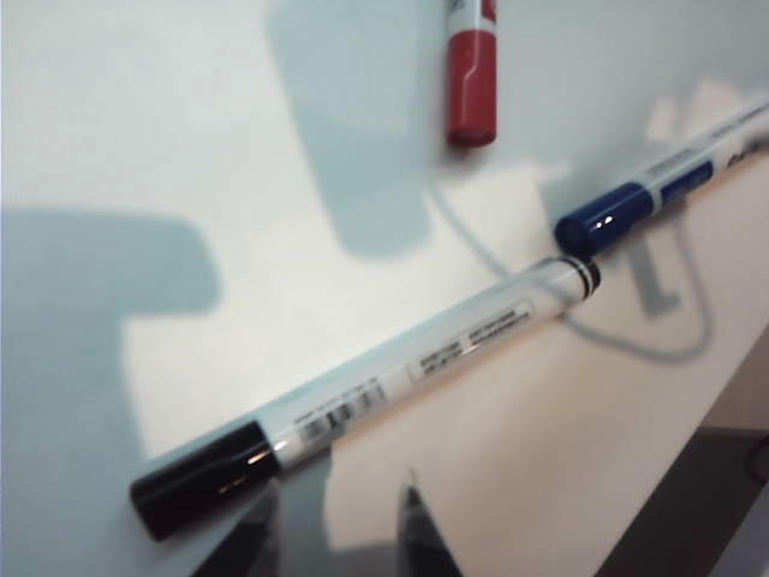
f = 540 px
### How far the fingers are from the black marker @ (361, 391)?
4.7 cm

